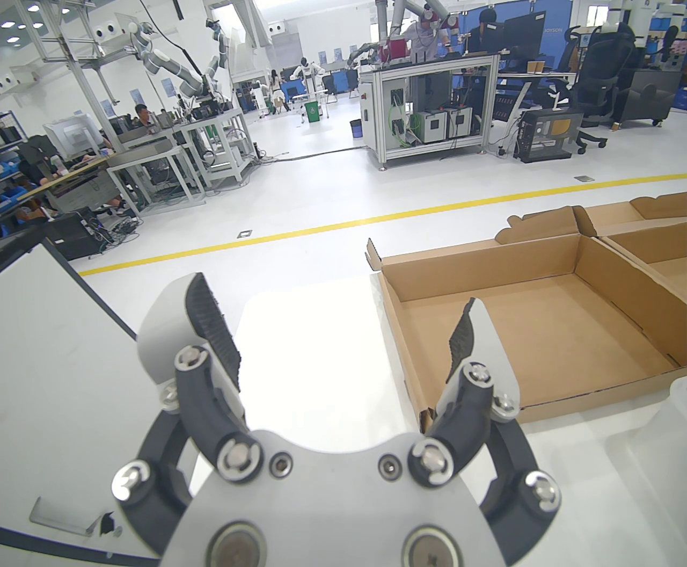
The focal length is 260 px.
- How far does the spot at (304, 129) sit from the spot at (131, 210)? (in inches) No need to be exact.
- 148 inches
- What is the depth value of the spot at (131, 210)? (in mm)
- 3256 millimeters
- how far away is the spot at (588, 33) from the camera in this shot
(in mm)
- 2178 millimeters
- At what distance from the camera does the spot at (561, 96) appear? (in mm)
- 2460 millimeters
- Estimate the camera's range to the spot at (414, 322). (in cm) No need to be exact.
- 38 centimeters
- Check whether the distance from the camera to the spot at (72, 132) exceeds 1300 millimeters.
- yes
